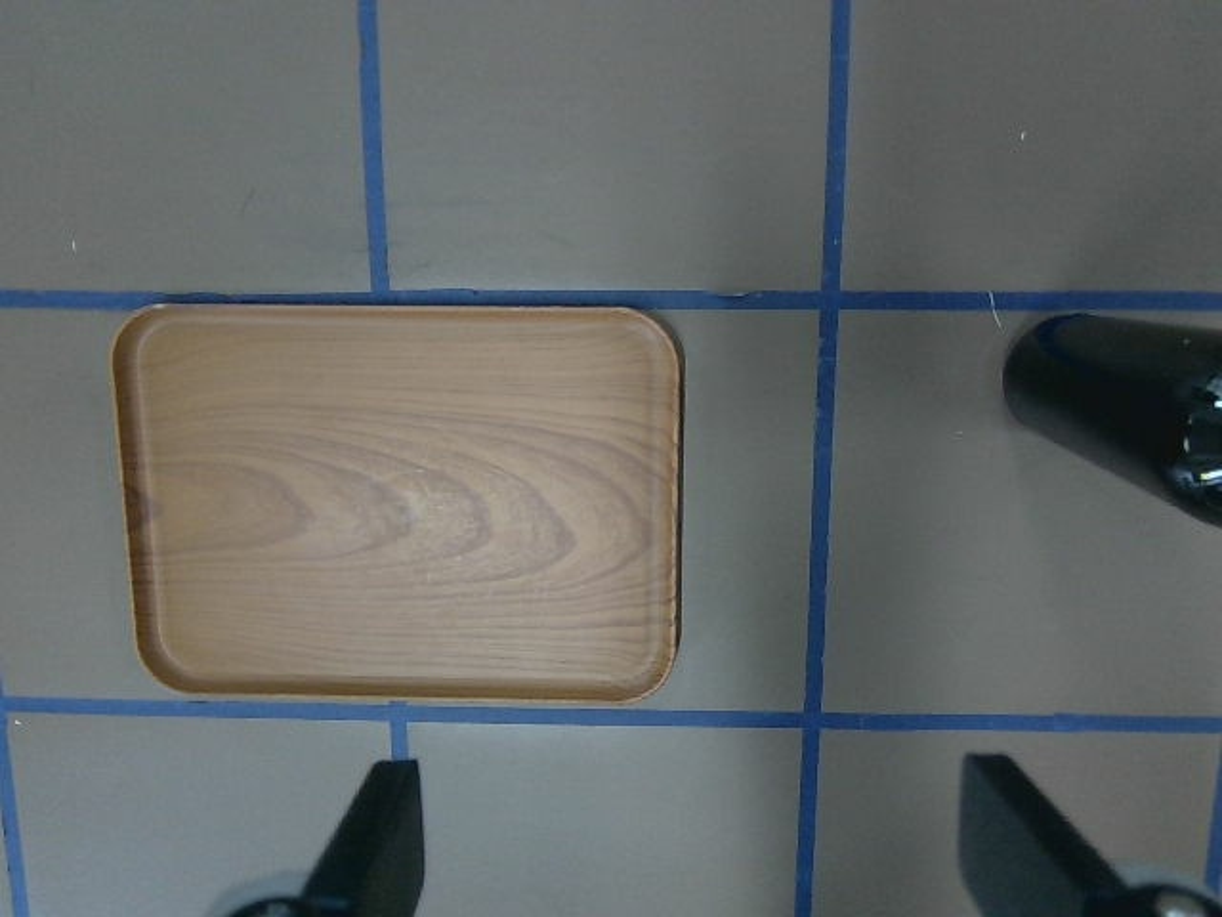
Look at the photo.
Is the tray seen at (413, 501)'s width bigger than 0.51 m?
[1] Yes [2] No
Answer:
[2]
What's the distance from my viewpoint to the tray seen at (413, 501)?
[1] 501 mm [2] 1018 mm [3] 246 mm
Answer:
[1]
